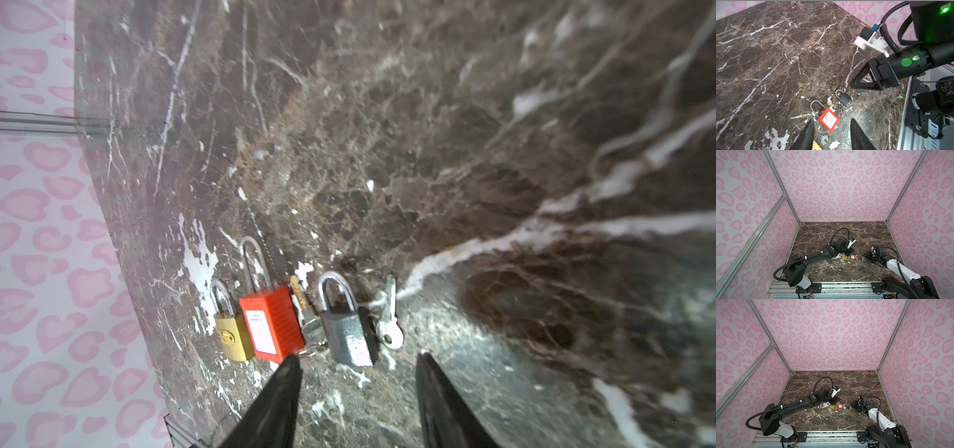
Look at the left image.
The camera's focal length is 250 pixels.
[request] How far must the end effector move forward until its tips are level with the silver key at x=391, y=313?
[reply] 36 mm
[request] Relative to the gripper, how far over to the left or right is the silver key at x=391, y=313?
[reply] right: 20 mm
